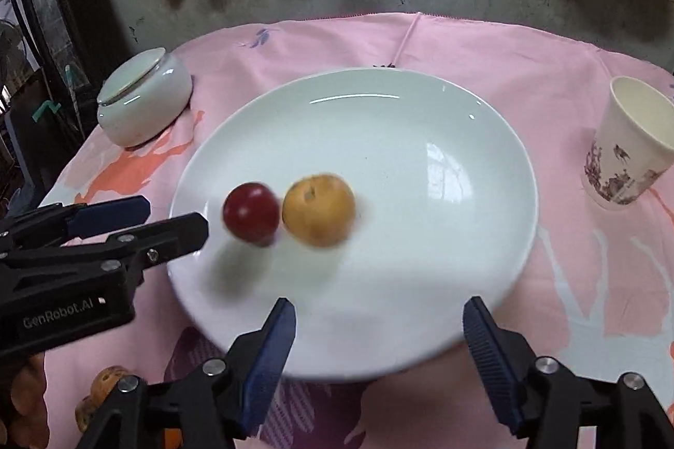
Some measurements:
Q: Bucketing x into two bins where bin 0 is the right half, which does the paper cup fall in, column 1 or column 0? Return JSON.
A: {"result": "column 0"}
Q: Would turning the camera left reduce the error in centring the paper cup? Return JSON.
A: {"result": "no"}
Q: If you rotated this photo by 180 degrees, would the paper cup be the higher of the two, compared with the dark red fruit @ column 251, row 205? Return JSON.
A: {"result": "no"}
